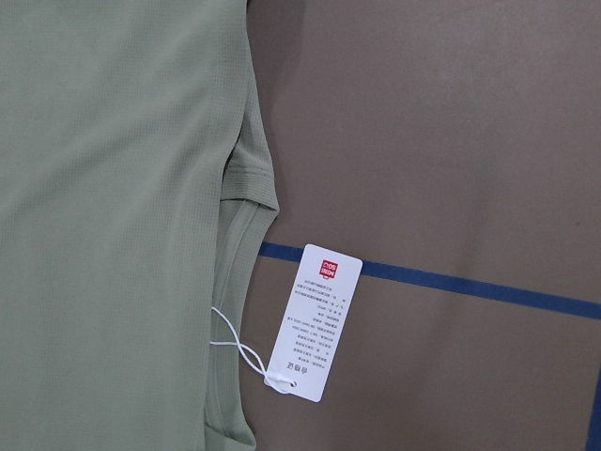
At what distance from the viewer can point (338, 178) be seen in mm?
291

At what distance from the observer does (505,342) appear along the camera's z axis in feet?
0.910

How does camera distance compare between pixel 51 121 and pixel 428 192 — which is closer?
pixel 428 192

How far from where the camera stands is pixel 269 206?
0.289 meters

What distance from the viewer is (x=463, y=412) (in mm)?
279

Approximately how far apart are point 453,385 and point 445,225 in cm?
10.4

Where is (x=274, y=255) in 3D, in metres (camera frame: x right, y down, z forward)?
(-0.018, 0.021, 0.297)

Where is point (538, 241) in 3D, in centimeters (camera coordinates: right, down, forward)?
(15.1, 1.1, 27.6)

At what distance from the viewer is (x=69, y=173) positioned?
31.1 cm

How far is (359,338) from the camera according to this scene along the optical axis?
0.288 m

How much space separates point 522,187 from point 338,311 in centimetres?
14.3

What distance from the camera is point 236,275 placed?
0.297 meters

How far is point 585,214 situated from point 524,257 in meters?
0.046

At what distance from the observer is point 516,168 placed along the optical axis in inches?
10.97

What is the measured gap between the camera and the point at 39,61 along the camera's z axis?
1.037 feet

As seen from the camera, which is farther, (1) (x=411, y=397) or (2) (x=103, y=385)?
(2) (x=103, y=385)

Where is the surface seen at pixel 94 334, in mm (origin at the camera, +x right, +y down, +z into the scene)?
(-146, 78, 306)

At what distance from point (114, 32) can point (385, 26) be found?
19.1 cm

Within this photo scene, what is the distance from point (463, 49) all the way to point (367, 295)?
6.83 inches

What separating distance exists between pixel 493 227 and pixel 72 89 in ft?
1.007
